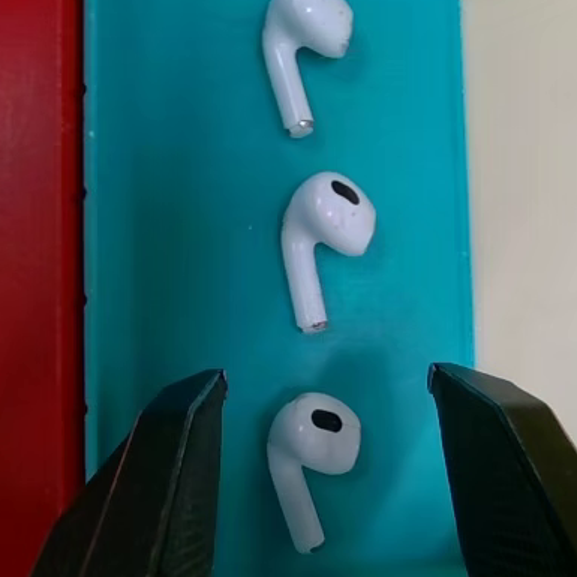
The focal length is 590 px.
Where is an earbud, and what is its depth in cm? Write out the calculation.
Position in the image: (309, 457)
Opposite edges: (284, 515), (332, 397)
Span in the image = √((332 - 284)² + (515 - 397)²) = 127 px
Actual span ≈ 2.7 cm
Distance from the camera = focal length × actual span / span in the image = 590 × 2.7 / 127 = 12.5 cm
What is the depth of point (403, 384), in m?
0.134
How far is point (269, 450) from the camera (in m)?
0.125
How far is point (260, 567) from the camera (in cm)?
12.3
